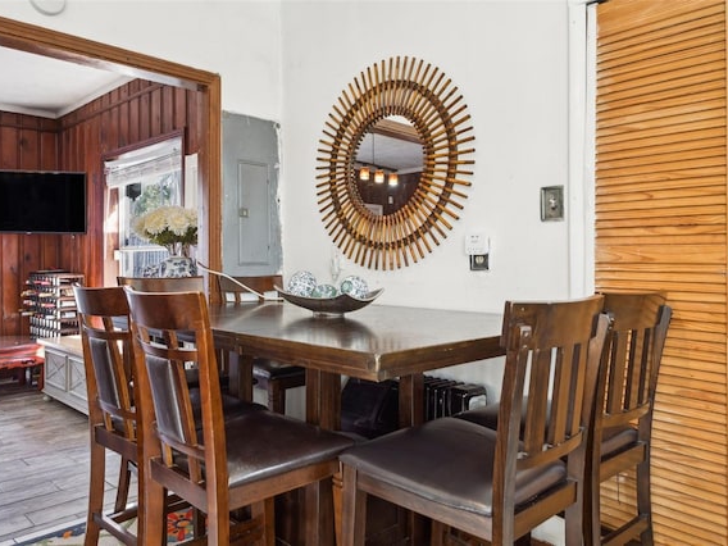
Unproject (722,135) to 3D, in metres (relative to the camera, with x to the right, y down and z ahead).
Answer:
(1.14, -0.44, 1.83)

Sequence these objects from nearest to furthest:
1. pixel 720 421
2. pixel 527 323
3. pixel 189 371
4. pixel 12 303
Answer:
pixel 527 323, pixel 720 421, pixel 189 371, pixel 12 303

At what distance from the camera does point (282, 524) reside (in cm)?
201

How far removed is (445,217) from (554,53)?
797 mm

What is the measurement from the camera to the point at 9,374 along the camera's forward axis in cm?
563

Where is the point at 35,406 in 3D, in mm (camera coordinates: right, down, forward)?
(-2709, 1103, 4617)

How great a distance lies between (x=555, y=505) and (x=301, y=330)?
0.80 meters

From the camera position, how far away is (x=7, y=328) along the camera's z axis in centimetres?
576

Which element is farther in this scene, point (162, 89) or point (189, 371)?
point (162, 89)

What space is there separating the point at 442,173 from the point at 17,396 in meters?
4.44

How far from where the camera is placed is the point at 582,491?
1.41 m

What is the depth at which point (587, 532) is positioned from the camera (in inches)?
59.9

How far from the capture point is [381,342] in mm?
1377

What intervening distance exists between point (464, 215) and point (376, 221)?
1.77 ft

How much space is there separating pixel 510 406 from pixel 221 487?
26.7 inches

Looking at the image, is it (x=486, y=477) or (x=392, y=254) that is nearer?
(x=486, y=477)

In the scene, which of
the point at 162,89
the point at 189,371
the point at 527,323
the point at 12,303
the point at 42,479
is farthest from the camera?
the point at 12,303

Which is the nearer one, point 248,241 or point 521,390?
point 521,390

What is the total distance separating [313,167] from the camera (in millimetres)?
3245

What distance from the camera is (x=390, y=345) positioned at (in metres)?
1.33

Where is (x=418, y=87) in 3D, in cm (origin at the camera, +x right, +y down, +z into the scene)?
(26, -87, 267)

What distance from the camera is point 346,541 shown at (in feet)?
4.72

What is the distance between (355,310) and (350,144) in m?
1.25
